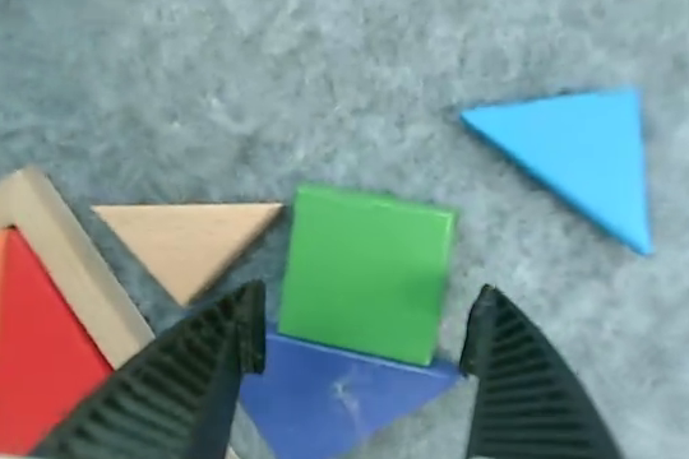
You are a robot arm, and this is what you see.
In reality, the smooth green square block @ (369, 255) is 3 centimeters wide.
